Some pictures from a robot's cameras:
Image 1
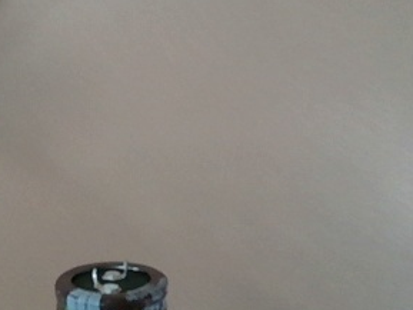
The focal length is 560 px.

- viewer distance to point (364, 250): 32.7 cm.
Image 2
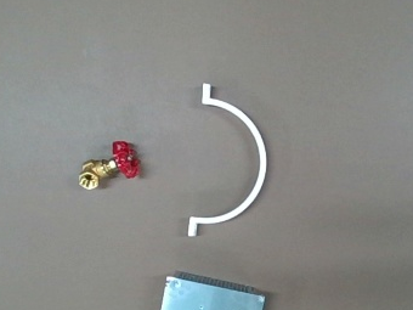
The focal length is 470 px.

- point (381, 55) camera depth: 61.8 cm.
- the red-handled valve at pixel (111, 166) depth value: 61.8 cm.
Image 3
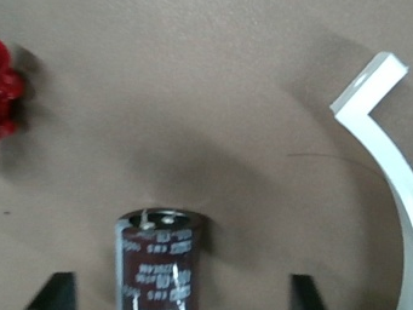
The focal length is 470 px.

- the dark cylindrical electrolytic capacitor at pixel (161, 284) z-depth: 15.9 cm.
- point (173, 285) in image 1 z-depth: 33.0 cm.
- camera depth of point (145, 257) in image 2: 64.3 cm.
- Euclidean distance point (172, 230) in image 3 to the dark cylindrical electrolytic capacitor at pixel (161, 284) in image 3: 1.8 cm.
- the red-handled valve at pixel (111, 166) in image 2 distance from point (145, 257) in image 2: 13.4 cm.
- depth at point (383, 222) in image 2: 61.6 cm.
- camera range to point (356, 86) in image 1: 30.8 cm.
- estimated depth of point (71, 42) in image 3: 17.3 cm.
